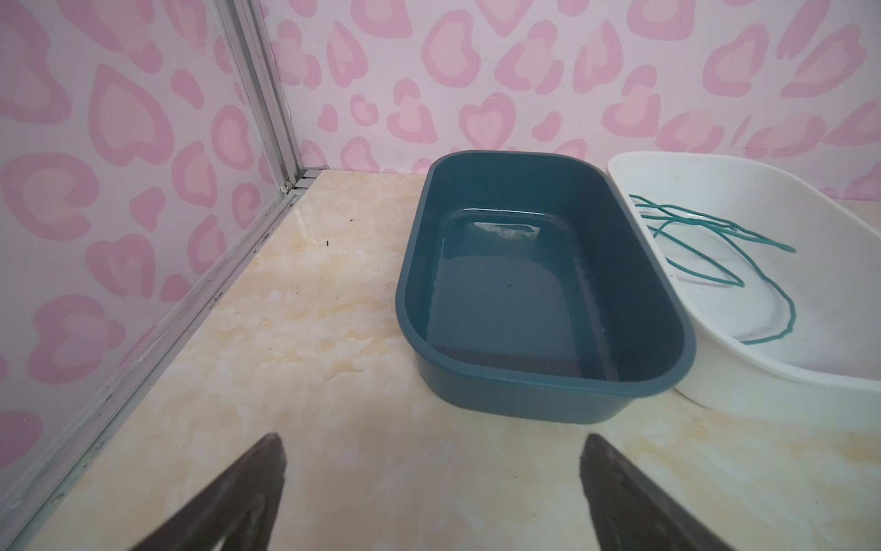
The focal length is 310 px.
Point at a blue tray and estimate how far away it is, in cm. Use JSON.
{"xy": [543, 318], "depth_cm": 24.8}
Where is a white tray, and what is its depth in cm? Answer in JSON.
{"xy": [775, 375], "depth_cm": 15.3}
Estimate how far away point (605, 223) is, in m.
0.260
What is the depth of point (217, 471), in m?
0.180
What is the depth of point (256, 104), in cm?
40.4
